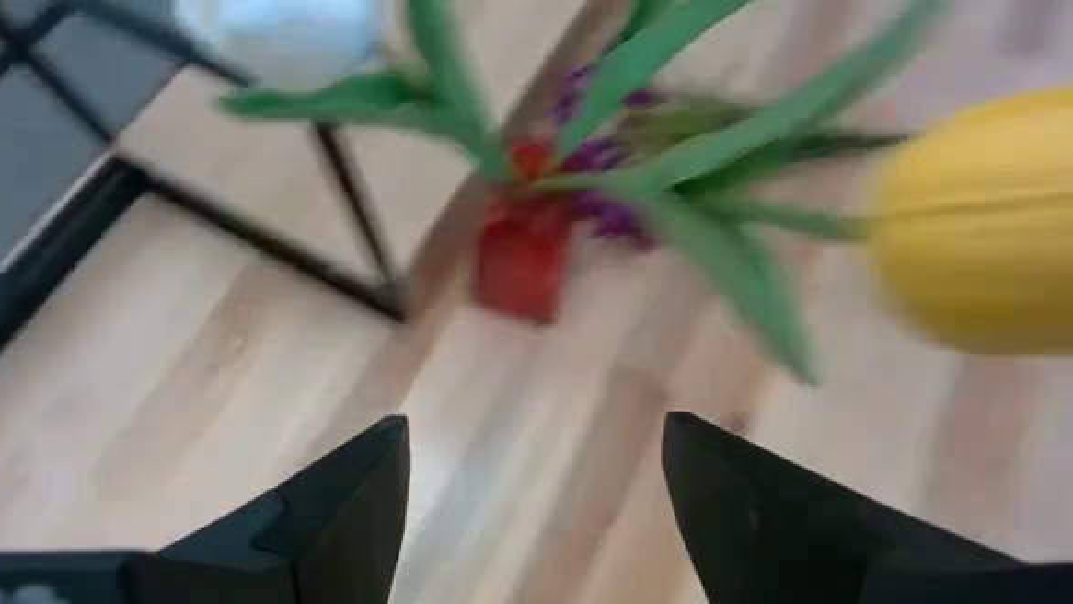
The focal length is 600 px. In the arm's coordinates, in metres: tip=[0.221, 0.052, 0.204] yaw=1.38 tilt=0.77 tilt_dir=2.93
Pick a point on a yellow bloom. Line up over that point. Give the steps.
Yellow bloom: pixel (981, 220)
Spot straight below the gripper: (503, 545)
Gap right in the image ≈ 0.049 m
Gap up in the image ≈ 0.015 m
Image right, in the arm's axes = (cos(yaw), sin(yaw)) = (cos(1.38), sin(1.38)) = (0.190, 0.982)
Image up, in the arm's axes = (-sin(yaw), cos(yaw)) = (-0.982, 0.190)
Move = gap right × image right + gap up × image up = 0.049 × (0.190, 0.982) + 0.015 × (-0.982, 0.190) = (-0.005, 0.051) m
Goal = tip + move = (0.221, 0.052) + (-0.005, 0.051) = (0.216, 0.103) m
Length of the move = √((-0.005)² + 0.051²) = 0.051 m
Lined up to begin with (within 0.02 m)? 0.051 ≥ 0.02, so no
